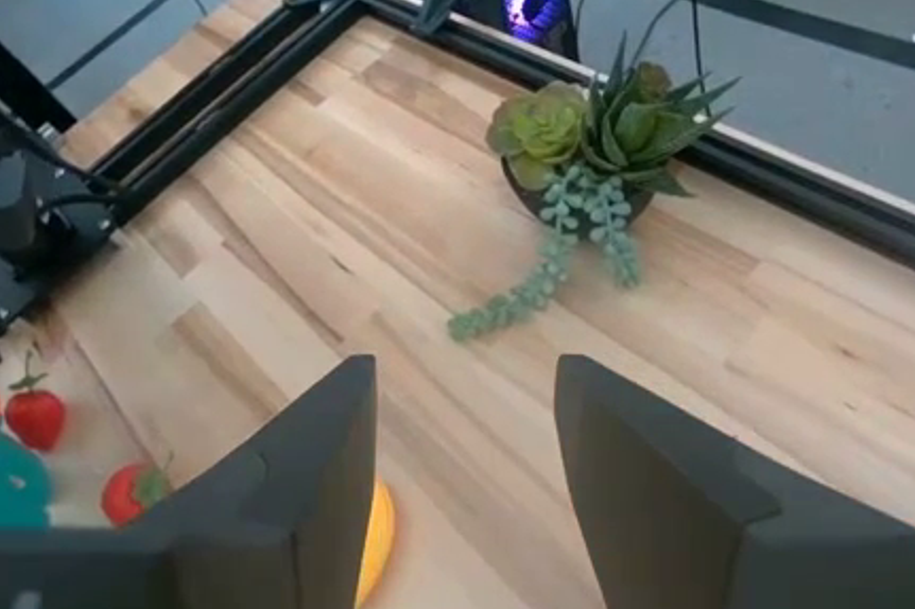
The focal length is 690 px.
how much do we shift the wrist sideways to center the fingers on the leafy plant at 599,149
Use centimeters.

9.5 centimetres to the right

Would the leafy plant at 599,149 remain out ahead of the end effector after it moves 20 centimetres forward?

yep

